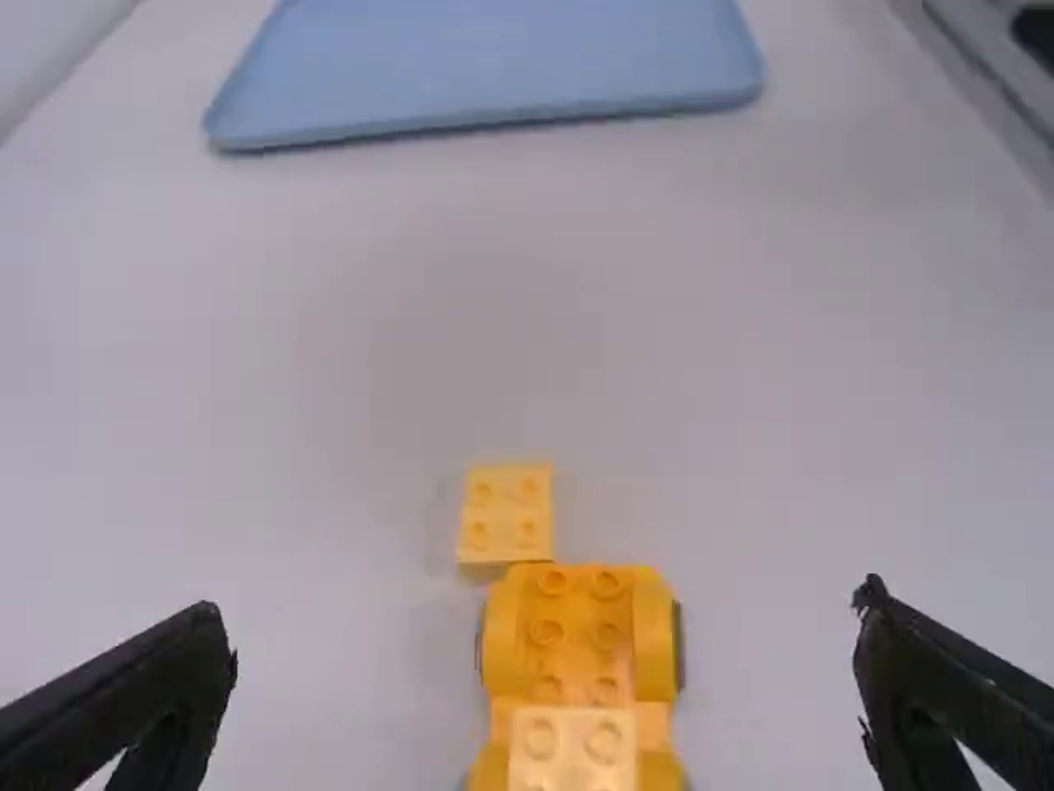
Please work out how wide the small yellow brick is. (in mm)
About 33 mm.
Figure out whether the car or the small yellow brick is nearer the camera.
The car.
